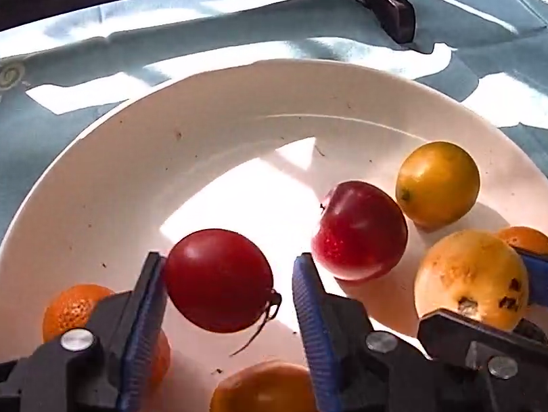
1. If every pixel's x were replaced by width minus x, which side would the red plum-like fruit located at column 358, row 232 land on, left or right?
left
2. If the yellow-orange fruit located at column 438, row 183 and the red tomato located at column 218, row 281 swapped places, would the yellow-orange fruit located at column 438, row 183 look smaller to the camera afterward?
no
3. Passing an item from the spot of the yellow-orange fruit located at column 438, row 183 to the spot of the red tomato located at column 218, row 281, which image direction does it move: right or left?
left
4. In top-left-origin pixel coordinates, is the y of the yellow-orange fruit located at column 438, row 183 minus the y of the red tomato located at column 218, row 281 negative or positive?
negative
